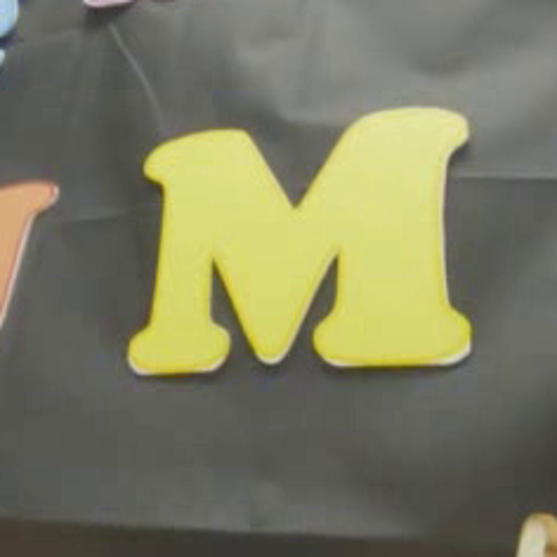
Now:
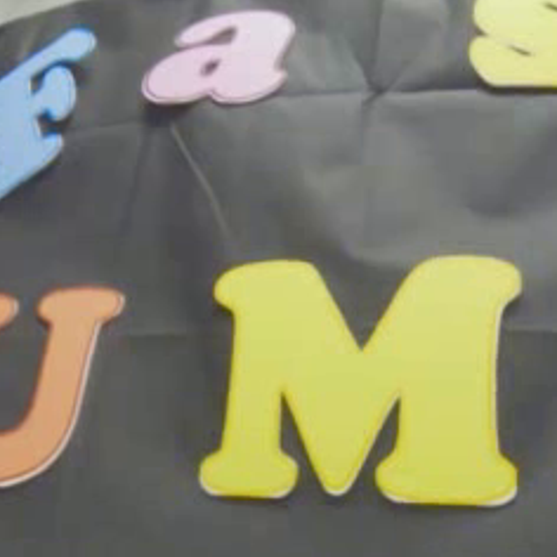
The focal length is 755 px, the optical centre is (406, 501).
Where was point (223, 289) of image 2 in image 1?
[152, 164]
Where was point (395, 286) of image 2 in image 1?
[332, 143]
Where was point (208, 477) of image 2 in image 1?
[137, 356]
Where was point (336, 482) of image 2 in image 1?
[271, 349]
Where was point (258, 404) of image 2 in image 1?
[188, 275]
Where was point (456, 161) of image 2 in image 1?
[399, 27]
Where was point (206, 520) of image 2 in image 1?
[135, 403]
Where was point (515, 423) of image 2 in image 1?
[467, 273]
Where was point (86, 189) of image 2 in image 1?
[25, 94]
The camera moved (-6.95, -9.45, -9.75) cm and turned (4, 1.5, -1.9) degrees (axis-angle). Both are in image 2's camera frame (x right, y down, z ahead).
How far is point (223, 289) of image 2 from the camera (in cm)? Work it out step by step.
In image 1: (152, 164)
Lens distortion: too large to triangulate
Depth ≈ 86.6 cm
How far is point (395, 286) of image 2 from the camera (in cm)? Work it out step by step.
In image 1: (332, 143)
Lens distortion: too large to triangulate
Depth ≈ 83.4 cm
